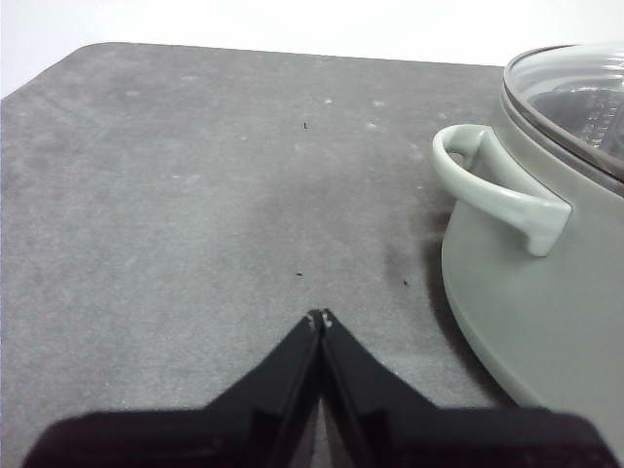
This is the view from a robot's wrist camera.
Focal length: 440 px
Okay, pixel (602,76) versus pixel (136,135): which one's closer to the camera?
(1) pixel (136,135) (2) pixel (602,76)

2

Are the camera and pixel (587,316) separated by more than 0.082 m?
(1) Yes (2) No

1

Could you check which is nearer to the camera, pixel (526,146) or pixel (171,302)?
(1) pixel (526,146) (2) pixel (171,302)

1

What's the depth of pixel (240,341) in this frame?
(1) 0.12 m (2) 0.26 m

2

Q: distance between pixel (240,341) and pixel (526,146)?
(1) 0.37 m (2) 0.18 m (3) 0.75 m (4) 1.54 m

2

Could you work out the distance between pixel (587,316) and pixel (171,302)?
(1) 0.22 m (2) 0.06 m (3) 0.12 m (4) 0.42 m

1

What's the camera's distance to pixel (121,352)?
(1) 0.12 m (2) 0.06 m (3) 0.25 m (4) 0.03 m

3

